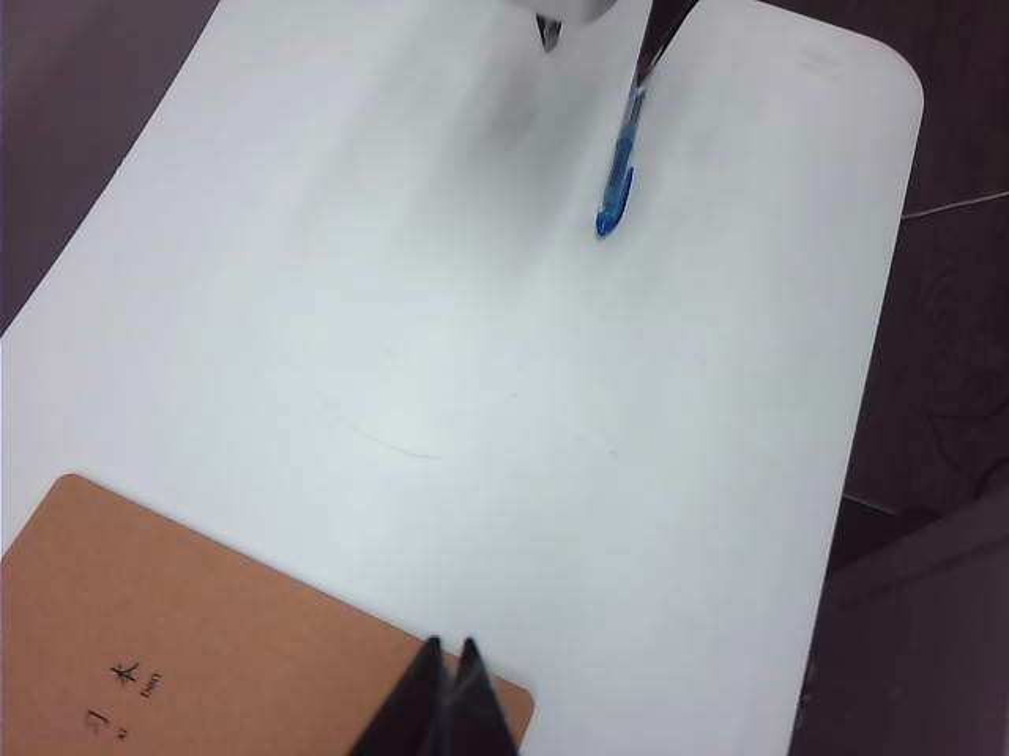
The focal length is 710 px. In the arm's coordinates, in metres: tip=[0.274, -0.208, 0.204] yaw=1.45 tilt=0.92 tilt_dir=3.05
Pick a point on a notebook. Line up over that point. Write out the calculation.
Notebook: pixel (188, 632)
Going straight down, the gripper lands at: (515, 689)
Offset right in the image ≈ -0.151 m
Offset up in the image ≈ 0.021 m
Image right, in the arm's axes = (cos(yaw), sin(yaw)) = (cos(1.45), sin(1.45)) = (0.121, 0.993)
Image up, in the arm's axes = (-sin(yaw), cos(yaw)) = (-0.993, 0.121)
Move = offset right × image right + offset up × image up = -0.151 × (0.121, 0.993) + 0.021 × (-0.993, 0.121) = (-0.039, -0.147) m
Target = tip + move = (0.274, -0.208) + (-0.039, -0.147) = (0.235, -0.355) m
Length of the move = √((-0.039)² + (-0.147)²) = 0.152 m
Already lined up (within 0.02 m)? 0.152 ≥ 0.02, so no
